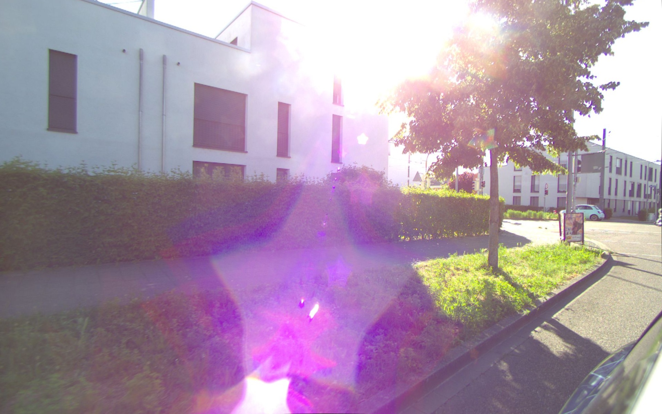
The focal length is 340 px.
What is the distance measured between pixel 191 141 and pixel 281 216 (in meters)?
6.66

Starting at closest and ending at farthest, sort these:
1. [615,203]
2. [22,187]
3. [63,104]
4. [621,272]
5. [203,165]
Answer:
[22,187] → [621,272] → [63,104] → [203,165] → [615,203]

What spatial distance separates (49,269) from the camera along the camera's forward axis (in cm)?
549

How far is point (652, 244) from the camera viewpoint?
1201cm

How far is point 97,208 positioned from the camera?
236 inches

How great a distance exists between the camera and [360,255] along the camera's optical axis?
7.78 m

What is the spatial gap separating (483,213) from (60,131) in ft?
48.9

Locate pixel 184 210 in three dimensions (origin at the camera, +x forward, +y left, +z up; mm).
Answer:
(6908, 2861, -137)

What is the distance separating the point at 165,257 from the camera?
6.66 metres

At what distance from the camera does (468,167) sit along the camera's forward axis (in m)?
7.67

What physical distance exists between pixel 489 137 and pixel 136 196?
658 cm

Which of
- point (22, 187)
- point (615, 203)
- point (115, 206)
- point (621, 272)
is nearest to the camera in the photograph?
point (22, 187)

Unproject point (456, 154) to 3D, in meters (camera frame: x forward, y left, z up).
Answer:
(7.51, -2.85, 1.02)

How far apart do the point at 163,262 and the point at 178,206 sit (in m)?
1.09

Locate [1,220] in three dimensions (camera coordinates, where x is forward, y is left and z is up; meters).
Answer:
(5.24, 4.98, -0.26)

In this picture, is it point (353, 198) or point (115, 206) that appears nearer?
point (115, 206)

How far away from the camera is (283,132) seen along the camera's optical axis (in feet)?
51.0

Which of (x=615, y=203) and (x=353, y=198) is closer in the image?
(x=353, y=198)

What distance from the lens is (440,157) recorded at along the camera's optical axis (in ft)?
25.2

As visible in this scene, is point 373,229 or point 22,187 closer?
point 22,187

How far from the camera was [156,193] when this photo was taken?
21.4 feet

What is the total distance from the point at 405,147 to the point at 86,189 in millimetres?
6612

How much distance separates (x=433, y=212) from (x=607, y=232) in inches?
454
